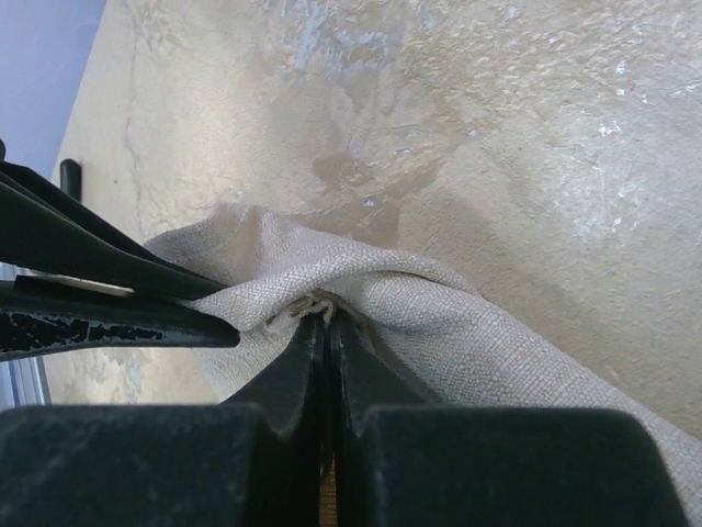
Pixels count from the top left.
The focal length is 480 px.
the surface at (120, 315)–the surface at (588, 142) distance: 11.4 centimeters
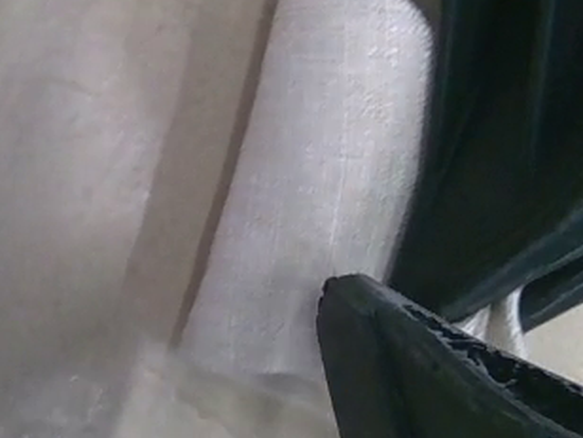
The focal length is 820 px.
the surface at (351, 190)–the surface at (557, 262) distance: 4.0 centimeters
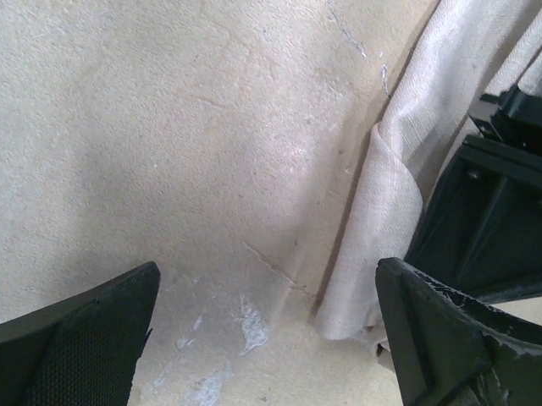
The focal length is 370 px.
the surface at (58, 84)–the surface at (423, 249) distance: 16.1 centimeters
